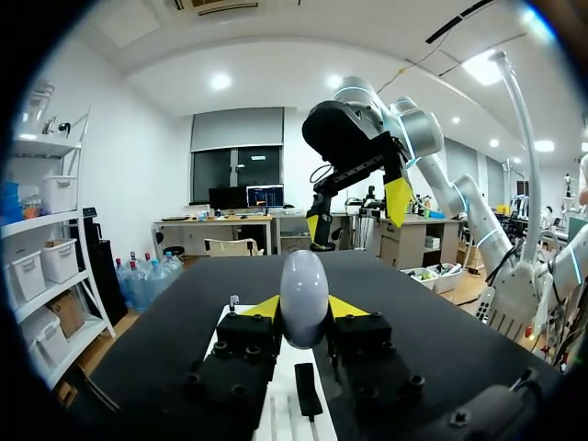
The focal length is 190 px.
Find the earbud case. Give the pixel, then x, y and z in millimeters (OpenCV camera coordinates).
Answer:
(303, 296), at (0, 36, 91)

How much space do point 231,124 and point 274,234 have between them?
1.96 metres

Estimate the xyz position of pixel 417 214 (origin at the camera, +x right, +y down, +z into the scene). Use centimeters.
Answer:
(160.1, -13.8, 236.8)

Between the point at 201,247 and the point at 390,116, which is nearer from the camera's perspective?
the point at 390,116

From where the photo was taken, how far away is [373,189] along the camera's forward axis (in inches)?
87.77

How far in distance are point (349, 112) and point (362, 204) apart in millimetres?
2126

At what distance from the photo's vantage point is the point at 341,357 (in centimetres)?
6.5

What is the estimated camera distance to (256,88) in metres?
2.10

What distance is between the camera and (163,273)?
1335mm

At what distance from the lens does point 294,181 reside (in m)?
2.94

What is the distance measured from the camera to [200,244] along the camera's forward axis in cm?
270.8

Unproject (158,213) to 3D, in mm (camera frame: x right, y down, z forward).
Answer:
(-2054, -154, 2191)

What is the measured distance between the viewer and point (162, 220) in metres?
2.23

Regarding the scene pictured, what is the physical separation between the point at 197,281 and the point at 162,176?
8.746 feet

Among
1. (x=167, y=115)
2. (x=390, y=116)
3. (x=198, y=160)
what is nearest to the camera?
(x=390, y=116)

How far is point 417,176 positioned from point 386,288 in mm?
3292

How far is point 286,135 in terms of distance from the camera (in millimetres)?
2848

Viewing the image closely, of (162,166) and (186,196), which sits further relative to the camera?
(186,196)
